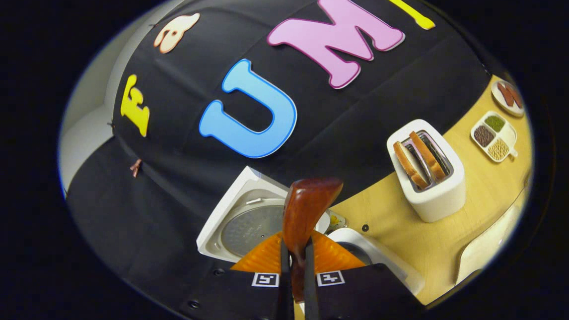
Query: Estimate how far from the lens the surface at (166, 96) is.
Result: Looks like 48.0 cm.
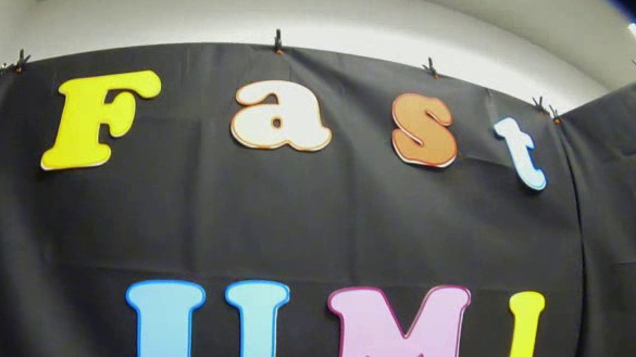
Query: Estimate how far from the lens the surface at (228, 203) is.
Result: Looks like 70.7 cm.
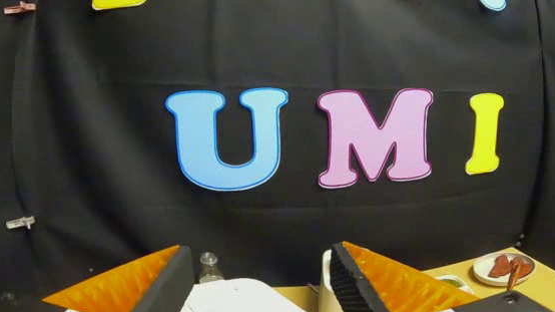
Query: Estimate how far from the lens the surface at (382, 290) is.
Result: Looks like 9.8 cm.
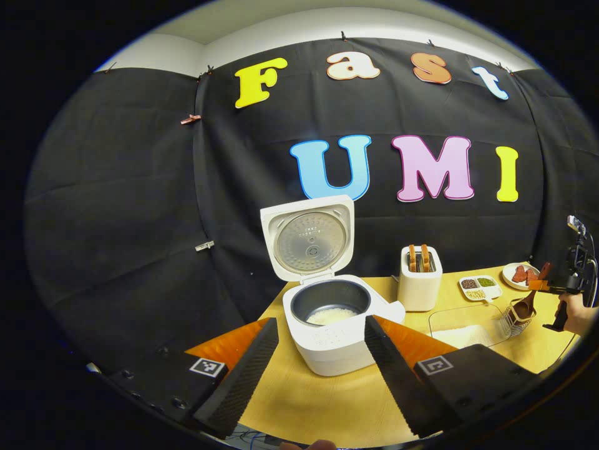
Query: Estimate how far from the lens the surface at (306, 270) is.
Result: Looks like 54.8 cm.
